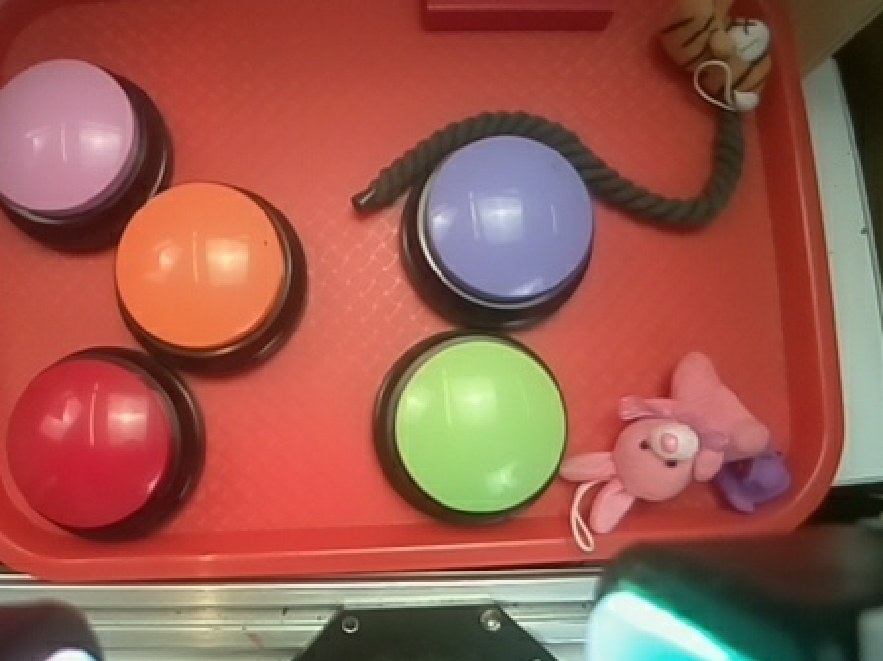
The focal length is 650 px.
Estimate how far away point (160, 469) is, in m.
0.270
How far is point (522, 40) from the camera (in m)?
0.313
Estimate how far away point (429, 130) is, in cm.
30.9
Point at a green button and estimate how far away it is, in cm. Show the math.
Position in the image: (478, 414)
Edges: (479, 337), (479, 514)
Span in the image = 514 − 337 = 177 px
Actual span ≈ 7.4 cm
Distance = focal length × actual span / span in the image = 650 × 7.4 / 177 = 27.2 cm
